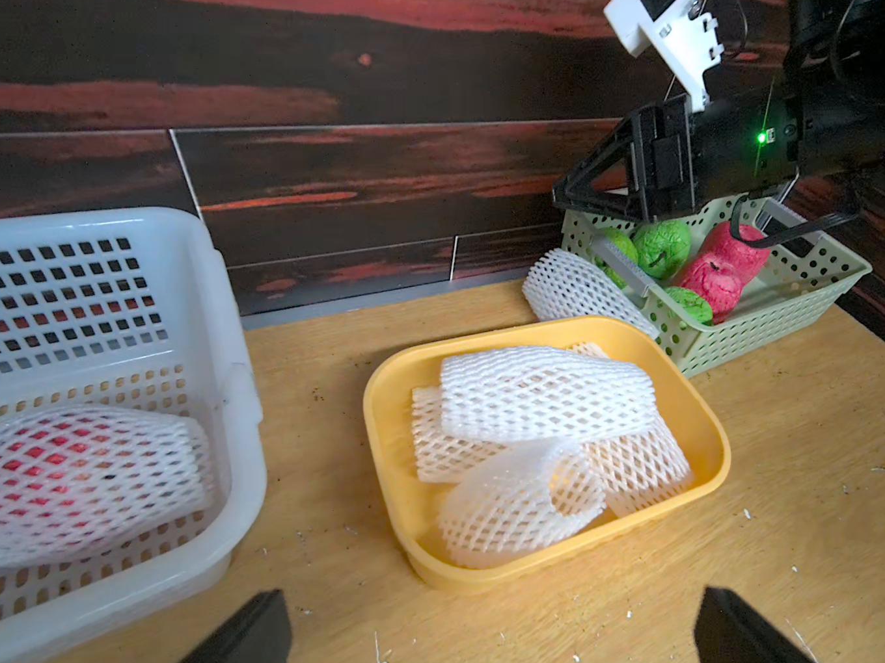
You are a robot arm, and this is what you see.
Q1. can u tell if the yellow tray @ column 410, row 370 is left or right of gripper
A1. The yellow tray @ column 410, row 370? left.

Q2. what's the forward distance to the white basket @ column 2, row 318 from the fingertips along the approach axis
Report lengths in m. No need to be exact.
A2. Approx. 0.21 metres.

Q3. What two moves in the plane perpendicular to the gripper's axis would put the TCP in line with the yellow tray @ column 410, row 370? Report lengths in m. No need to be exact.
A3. The gripper should go 0.05 metres to the left and 0.06 metres down.

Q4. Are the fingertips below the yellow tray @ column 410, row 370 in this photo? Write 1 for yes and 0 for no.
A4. 1.

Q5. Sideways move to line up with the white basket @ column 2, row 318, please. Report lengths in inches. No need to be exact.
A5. Best guess: 13 inches to the left.

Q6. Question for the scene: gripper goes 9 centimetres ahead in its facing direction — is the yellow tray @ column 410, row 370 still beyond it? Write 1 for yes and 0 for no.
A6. 1

